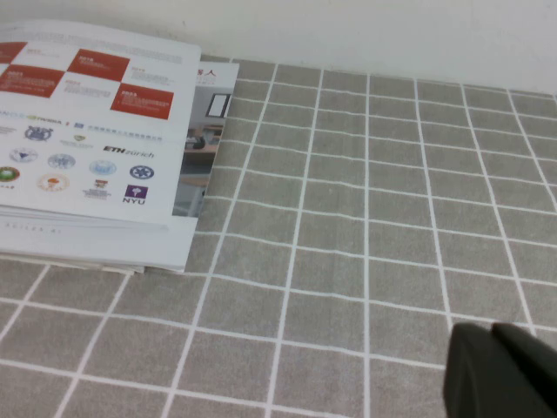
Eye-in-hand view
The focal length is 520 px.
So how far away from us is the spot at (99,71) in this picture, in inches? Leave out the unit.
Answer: 18.4
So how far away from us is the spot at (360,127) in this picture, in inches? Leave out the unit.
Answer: 18.8
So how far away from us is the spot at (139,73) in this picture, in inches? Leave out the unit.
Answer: 18.9
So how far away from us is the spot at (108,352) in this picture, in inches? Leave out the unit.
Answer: 10.8
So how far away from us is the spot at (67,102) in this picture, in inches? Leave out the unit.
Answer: 16.5
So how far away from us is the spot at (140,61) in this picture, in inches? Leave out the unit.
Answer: 19.6
